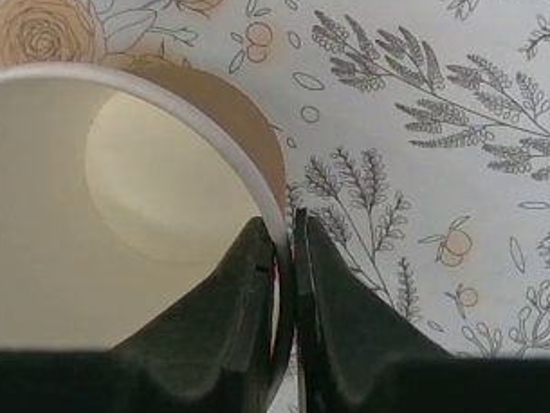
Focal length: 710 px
Prompt: How far is point 94,148 from where the picture was taken?
A. 31.6 cm
B. 22.2 cm
Response: B.

Prompt: What's the distance from my viewpoint to point 484,156?
A. 13.9 cm
B. 24.5 cm
Response: B.

Prompt: Tell me how far it is between point 94,148 and point 484,332.
A. 15.1 cm
B. 7.9 cm
Response: A.

